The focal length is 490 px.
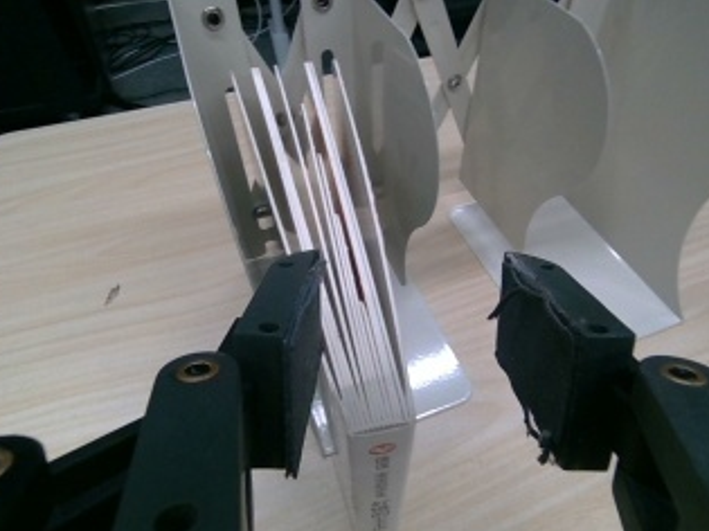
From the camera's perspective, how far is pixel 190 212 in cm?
34.8

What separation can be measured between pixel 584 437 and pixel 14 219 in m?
0.39

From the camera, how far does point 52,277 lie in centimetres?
31.3

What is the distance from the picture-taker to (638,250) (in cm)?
28.9

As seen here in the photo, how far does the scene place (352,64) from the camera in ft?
0.80

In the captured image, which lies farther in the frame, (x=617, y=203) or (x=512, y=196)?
(x=617, y=203)

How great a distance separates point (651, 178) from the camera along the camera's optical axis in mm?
267

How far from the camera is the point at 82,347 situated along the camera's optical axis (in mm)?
278

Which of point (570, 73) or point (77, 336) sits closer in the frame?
point (570, 73)

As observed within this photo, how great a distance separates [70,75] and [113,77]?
61.9cm

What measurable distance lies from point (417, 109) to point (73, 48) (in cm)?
139.7

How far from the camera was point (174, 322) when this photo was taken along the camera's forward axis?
11.27 inches

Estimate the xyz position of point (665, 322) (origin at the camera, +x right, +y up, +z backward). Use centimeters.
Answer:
(17.8, -3.3, -27.1)

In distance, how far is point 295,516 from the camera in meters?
0.21

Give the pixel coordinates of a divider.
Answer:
[390,122]

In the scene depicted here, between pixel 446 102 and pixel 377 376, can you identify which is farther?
pixel 446 102

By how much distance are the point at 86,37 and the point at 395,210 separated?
4.688ft

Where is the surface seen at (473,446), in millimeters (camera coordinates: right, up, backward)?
(57, -87, -231)

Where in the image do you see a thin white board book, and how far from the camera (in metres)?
(372, 370), 0.114 metres
